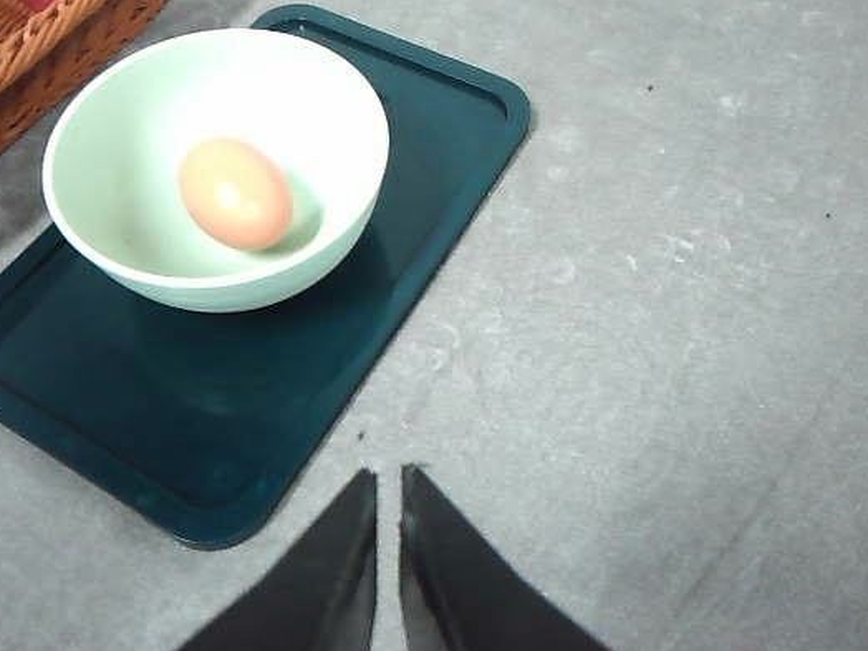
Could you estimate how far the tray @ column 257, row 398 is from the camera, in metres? The depth is 0.303 m.
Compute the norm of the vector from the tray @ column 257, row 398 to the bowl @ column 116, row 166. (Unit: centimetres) Straight line: 11.6 cm.
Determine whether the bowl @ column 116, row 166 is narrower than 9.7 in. yep
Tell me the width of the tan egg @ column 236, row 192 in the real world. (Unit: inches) Something like 2.1 in.
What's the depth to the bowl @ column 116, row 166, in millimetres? 318 mm.
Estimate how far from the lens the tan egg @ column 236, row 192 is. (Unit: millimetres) Maybe 307 mm.
